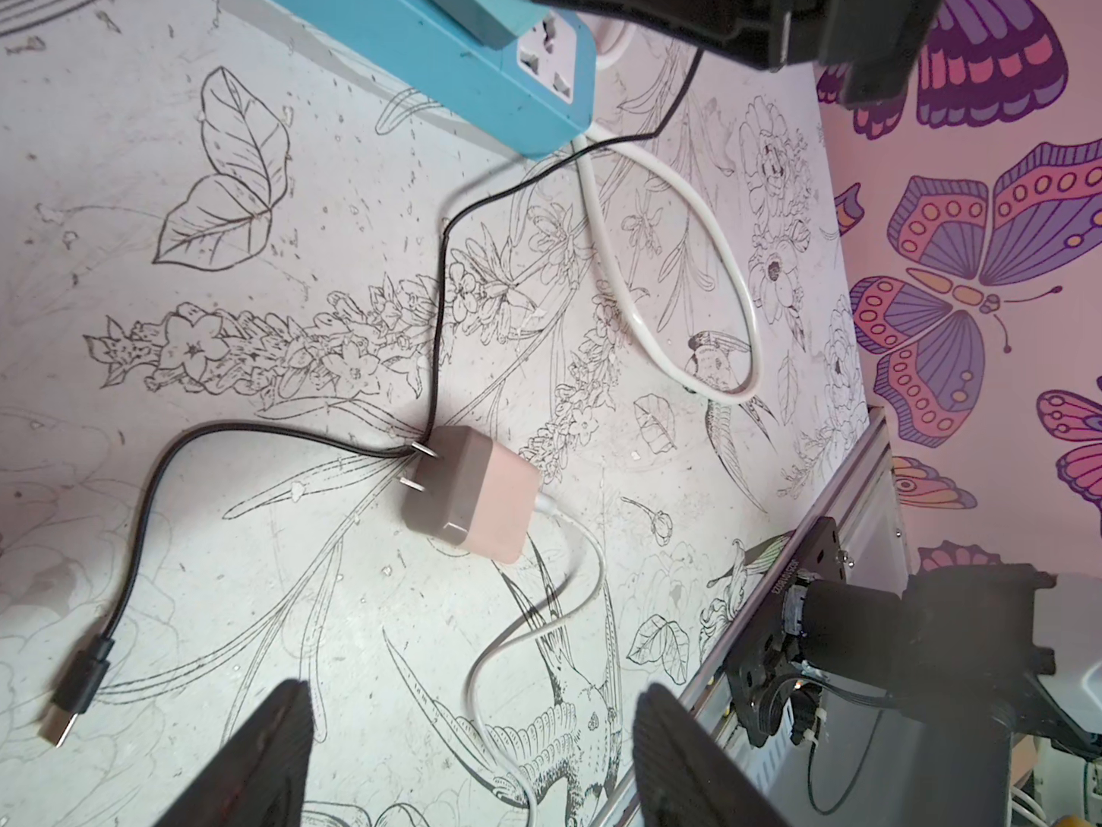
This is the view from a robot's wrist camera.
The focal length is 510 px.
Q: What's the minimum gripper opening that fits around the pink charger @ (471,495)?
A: 5.1 cm
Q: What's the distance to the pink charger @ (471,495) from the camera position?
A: 19.0 cm
